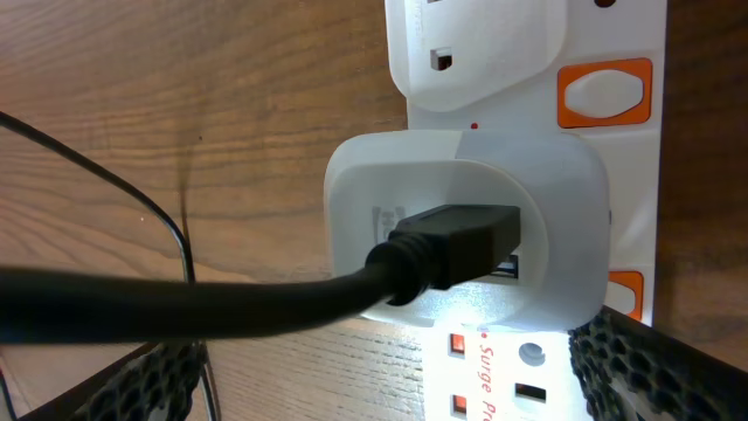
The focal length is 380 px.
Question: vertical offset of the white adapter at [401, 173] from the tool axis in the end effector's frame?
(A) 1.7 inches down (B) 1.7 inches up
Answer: B

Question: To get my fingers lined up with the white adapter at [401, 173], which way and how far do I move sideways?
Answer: 0.3 inches right

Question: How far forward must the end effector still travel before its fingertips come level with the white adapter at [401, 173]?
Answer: 0.4 inches

